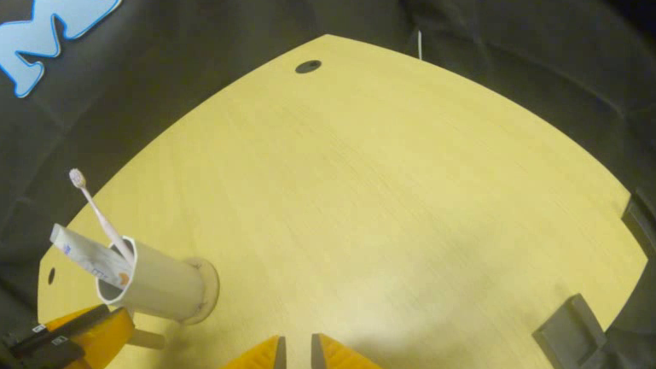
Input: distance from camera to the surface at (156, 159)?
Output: 51.0 centimetres.
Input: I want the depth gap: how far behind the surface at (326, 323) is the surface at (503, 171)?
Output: 3.9 centimetres.
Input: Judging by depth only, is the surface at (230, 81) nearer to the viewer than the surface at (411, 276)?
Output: No.
